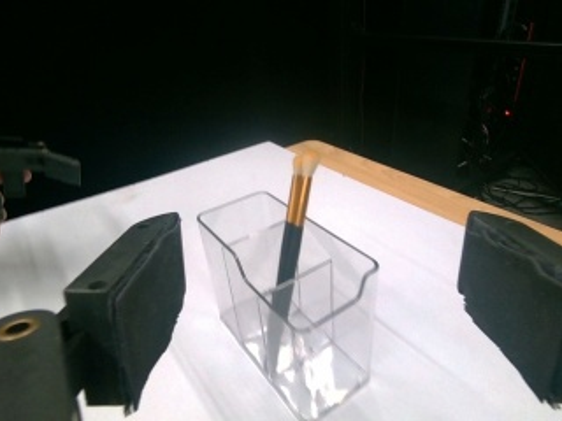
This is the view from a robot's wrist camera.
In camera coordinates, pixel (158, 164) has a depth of 1.20 meters.
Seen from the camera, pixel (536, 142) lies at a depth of 1.79 meters.
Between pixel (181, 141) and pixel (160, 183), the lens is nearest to pixel (160, 183).
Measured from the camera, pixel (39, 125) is 0.97 meters away.
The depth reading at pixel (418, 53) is 1.54 meters.
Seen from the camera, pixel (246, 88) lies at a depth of 1.29 meters.
